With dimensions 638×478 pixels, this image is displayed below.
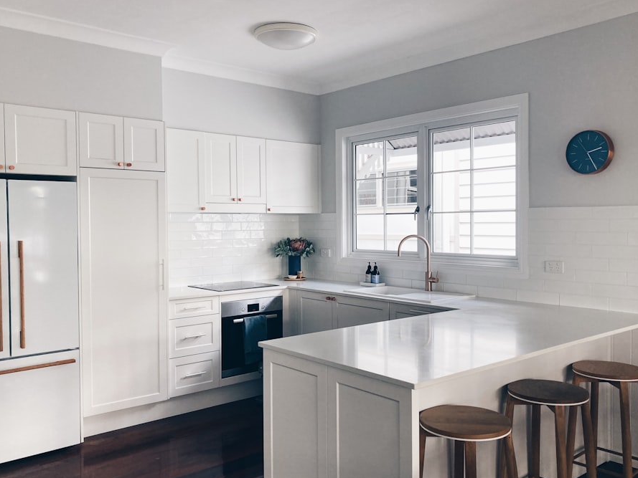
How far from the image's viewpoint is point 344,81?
524 cm

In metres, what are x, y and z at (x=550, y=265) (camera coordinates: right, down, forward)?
(1.53, 0.18, 3.77)

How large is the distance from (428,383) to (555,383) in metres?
1.09

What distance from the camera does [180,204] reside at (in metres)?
4.56

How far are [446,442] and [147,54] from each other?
10.9 ft

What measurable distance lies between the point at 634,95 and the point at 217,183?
3072 millimetres

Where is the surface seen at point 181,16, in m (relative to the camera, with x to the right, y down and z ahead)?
(-0.88, -1.43, 3.67)

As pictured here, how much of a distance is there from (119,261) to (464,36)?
9.64 feet

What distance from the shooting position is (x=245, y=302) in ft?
15.4

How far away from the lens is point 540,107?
12.5 feet

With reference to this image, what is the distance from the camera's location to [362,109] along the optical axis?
5120mm

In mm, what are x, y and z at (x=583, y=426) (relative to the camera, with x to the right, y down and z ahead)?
(1291, 913, 2777)

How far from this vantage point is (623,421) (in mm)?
3028

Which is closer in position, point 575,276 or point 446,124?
point 575,276

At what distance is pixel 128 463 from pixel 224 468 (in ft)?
2.04

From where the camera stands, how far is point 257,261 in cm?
544

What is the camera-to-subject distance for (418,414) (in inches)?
80.7

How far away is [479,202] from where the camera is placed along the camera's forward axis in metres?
4.29

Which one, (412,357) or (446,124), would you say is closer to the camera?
(412,357)

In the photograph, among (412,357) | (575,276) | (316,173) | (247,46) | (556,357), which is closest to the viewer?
(412,357)

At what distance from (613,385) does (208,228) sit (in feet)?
11.0

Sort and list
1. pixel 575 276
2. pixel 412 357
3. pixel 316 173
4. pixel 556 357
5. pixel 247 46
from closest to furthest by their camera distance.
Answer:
pixel 412 357 → pixel 556 357 → pixel 575 276 → pixel 247 46 → pixel 316 173

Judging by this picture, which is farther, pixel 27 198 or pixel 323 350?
pixel 27 198
